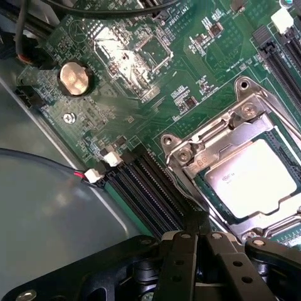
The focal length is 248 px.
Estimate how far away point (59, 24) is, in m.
0.149
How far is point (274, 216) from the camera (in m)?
0.152
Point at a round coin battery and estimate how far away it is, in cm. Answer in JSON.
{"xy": [76, 76], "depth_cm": 15.2}
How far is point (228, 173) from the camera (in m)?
0.148
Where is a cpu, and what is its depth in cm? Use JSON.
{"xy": [258, 178], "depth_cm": 14.5}
